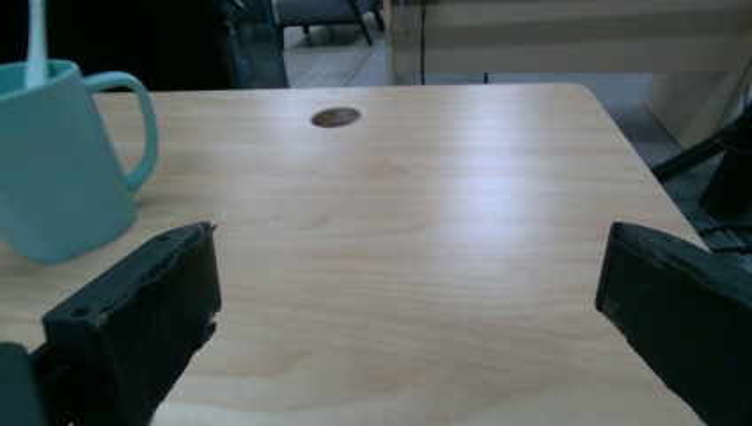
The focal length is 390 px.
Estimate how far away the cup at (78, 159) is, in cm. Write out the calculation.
Actual size: about 11.2 cm
Edges: (78, 68), (78, 254)
Apparent size = 254 - 68 = 186 px
Distance from the camera = focal length * actual size / apparent size = 390 * 11.2 / 186 = 23.5 cm
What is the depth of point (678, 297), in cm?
6.7
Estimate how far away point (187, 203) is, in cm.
27.9
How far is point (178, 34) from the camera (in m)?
1.29
